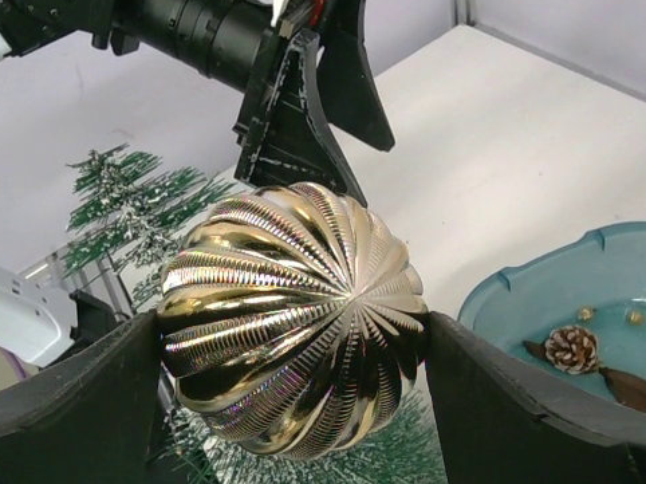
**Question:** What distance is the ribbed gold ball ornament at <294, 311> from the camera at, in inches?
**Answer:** approximately 4.9 in

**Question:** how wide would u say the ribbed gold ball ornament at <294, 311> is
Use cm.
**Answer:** approximately 7.0 cm

